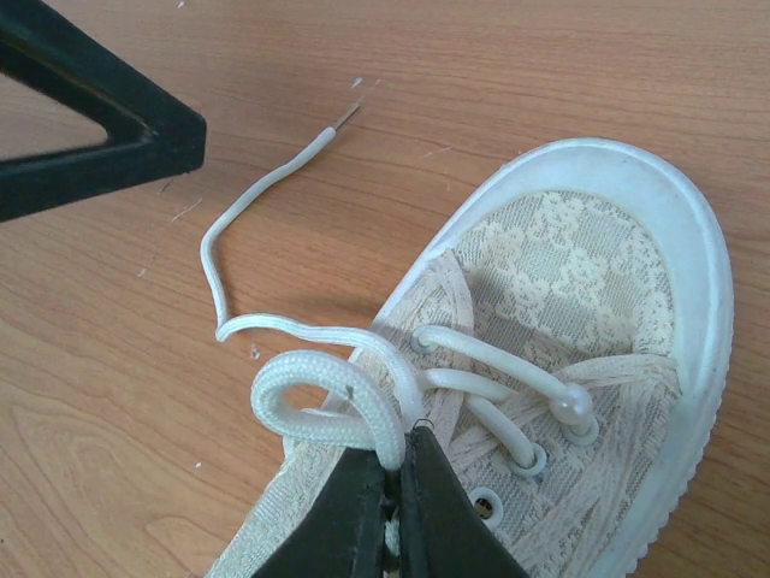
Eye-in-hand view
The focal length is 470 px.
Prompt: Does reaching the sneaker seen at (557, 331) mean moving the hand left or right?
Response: right

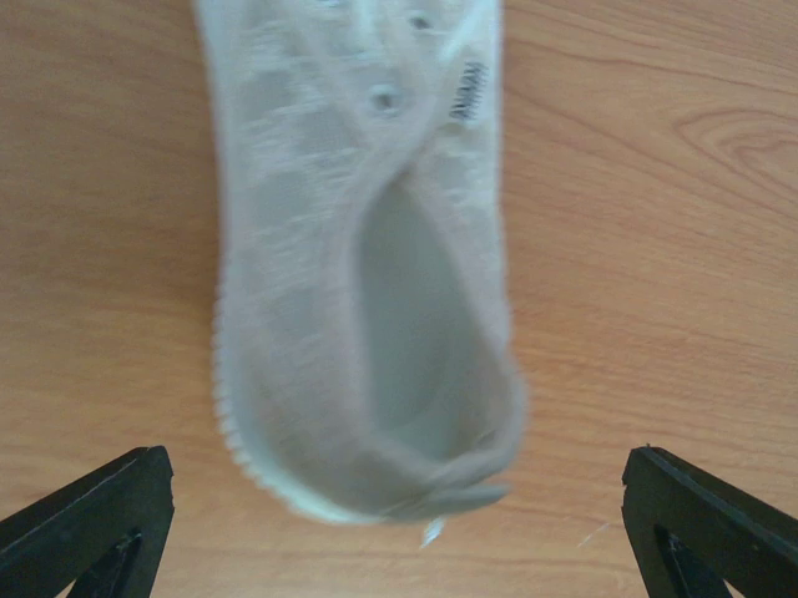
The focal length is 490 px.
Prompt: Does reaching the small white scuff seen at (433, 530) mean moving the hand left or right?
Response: right

